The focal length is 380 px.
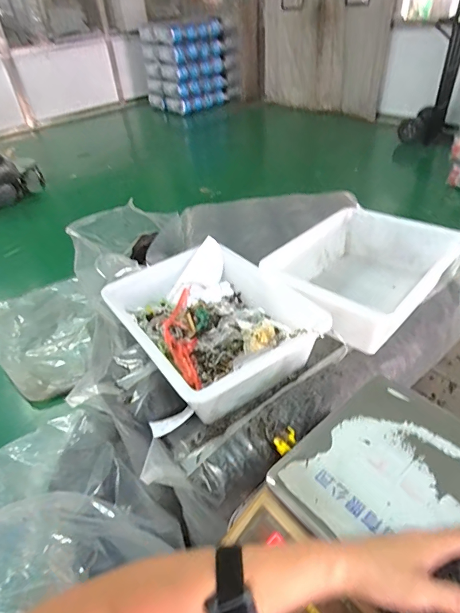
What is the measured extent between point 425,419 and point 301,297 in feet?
0.985

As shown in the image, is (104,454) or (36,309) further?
(36,309)

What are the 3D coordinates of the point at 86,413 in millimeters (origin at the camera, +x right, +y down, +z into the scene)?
(-403, 300, 1056)

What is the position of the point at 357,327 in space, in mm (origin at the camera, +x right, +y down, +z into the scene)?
(223, 37, 684)

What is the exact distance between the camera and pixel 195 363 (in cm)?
66.4

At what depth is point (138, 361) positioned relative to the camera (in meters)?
0.724

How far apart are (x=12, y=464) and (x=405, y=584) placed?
962 mm

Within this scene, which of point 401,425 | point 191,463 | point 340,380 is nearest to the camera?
point 401,425

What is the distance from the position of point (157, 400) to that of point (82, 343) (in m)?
1.263

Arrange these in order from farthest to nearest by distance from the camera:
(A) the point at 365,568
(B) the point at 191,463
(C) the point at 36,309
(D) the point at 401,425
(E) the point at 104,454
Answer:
(C) the point at 36,309, (E) the point at 104,454, (B) the point at 191,463, (D) the point at 401,425, (A) the point at 365,568

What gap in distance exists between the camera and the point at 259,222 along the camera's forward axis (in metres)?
1.488

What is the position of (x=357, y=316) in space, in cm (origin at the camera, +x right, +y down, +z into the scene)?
(22.2, 1.8, 67.9)

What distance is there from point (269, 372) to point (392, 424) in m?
0.194

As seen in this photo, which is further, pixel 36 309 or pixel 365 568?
pixel 36 309

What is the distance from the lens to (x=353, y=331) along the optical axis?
688 mm

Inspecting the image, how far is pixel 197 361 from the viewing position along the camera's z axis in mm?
667

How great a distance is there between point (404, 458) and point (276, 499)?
0.503 ft

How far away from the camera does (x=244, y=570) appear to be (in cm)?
28.9

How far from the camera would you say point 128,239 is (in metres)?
1.589

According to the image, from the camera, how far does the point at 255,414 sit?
0.609 meters

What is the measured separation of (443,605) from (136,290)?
653mm

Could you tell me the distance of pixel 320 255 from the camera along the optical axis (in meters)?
0.891

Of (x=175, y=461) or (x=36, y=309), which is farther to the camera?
(x=36, y=309)
